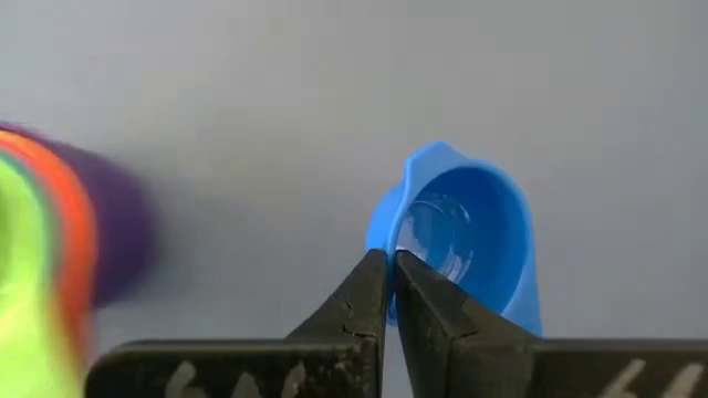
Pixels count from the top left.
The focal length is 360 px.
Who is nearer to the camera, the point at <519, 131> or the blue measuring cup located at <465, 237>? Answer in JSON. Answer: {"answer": "blue measuring cup located at <465, 237>"}
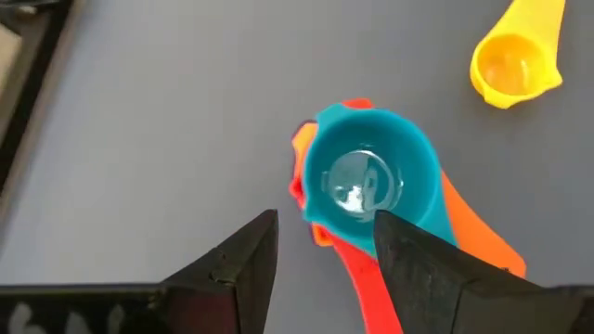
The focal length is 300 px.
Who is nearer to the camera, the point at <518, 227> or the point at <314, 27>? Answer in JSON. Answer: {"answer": "point at <518, 227>"}
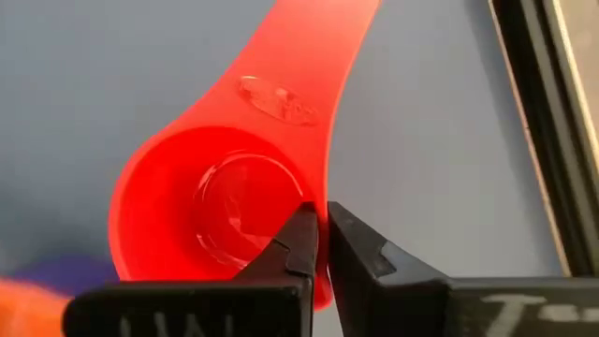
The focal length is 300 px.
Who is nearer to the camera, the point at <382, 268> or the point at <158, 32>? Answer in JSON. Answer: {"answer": "point at <382, 268>"}
